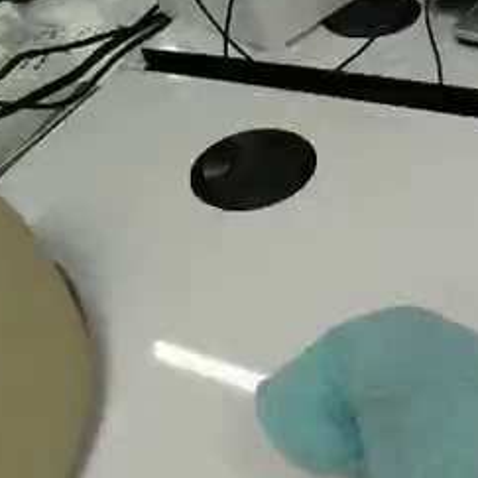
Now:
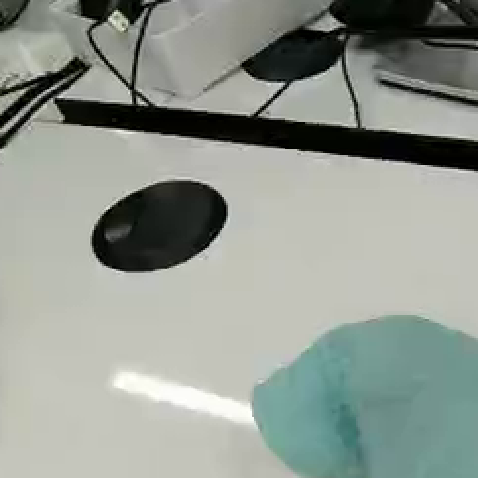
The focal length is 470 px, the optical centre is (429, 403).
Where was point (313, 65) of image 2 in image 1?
[396, 23]
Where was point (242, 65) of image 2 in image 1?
[324, 22]
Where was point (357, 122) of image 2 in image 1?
[439, 79]
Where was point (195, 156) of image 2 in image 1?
[282, 106]
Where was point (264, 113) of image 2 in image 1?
[348, 67]
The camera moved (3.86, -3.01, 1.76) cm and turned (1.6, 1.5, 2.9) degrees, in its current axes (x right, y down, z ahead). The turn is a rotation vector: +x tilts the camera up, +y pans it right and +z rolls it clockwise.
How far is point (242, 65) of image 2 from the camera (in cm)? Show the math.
Same point in image 1: (324, 22)
Lens distortion: small
With the camera's turn undone = (324, 22) rotated by (-1.6, -1.5, -2.9) degrees = (295, 47)
Parallax in x = 295 - 242 = 53 px
Pixels from centre = 295 - 429 = -134 px
Depth = (focal length * move right - pixels from centre * move ahead) / parallax = (470 * 3.86 - (-134) * 1.76) / 53 = (1814.2 - (-235.84)) / 53 = 2050.04 / 53 = 38.7 cm
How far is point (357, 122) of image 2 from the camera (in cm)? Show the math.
Same point in image 1: (439, 79)
Lens distortion: small
With the camera's turn undone = (439, 79) rotated by (-1.6, -1.5, -2.9) degrees = (411, 98)
Parallax in x = 411 - 357 = 54 px
Pixels from centre = 411 - 429 = -18 px
Depth = (focal length * move right - pixels from centre * move ahead) / parallax = (470 * 3.86 - (-18) * 1.76) / 54 = (1814.2 - (-31.68)) / 54 = 1845.88 / 54 = 34.2 cm
